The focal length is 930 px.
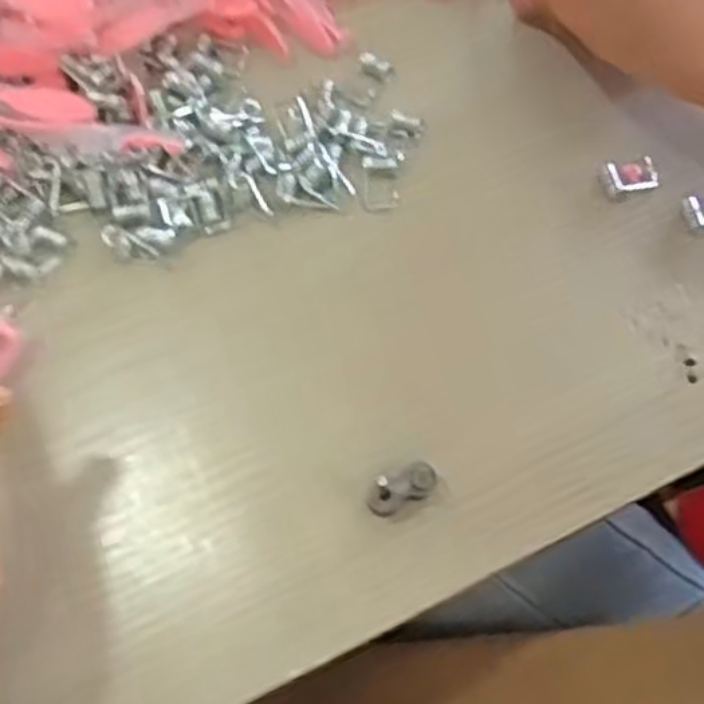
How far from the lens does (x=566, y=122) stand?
0.374 metres

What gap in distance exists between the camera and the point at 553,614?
39.3cm

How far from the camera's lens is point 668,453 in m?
0.324

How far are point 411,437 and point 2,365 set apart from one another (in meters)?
0.150

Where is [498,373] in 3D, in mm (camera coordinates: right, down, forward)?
(54, 7, 341)

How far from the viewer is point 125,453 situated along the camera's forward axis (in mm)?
357

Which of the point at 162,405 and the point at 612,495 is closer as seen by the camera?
the point at 612,495

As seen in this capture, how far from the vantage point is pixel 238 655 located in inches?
12.90

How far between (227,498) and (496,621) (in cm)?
12.8

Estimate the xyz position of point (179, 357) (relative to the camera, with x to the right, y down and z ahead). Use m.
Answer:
(-0.064, 0.001, 0.367)

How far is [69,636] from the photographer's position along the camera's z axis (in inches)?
13.18

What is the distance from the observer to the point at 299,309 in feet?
1.200

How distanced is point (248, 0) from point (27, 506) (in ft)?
0.701

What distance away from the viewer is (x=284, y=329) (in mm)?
365

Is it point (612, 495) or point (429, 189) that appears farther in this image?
point (429, 189)

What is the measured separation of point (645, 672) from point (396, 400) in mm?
134

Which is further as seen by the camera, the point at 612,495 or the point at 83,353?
the point at 83,353

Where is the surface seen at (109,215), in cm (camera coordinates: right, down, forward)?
(-9.4, -5.5, 37.8)

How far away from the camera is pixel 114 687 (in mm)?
328

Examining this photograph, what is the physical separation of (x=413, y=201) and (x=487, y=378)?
7.8cm

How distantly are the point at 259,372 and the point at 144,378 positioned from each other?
4.2cm
